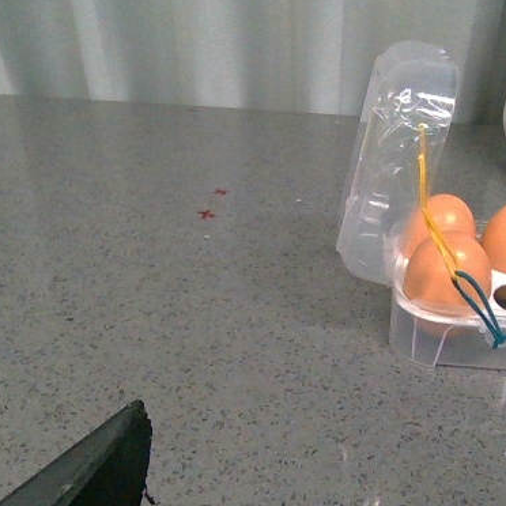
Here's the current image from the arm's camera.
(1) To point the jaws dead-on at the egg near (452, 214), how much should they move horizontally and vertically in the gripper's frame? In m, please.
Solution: 0.061 meters right; 0.033 meters down.
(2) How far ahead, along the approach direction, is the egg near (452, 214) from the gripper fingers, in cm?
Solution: About 19.9 centimeters.
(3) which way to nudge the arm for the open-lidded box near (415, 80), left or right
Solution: Right.
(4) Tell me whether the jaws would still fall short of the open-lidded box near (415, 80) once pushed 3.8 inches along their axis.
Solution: Yes.
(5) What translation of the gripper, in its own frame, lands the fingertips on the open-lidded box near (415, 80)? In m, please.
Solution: 0.032 meters right; 0.037 meters up; 0.174 meters forward.
